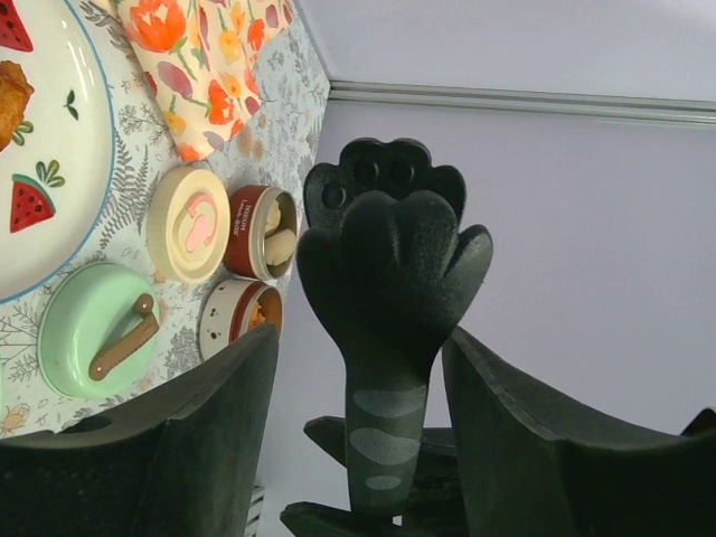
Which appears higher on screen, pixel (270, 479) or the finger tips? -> the finger tips
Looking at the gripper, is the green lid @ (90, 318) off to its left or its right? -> left
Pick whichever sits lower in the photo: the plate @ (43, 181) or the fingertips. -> the fingertips
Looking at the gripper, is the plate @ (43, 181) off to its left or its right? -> left
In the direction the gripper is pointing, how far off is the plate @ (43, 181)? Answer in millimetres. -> 164
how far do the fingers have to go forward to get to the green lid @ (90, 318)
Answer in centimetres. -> 11.7
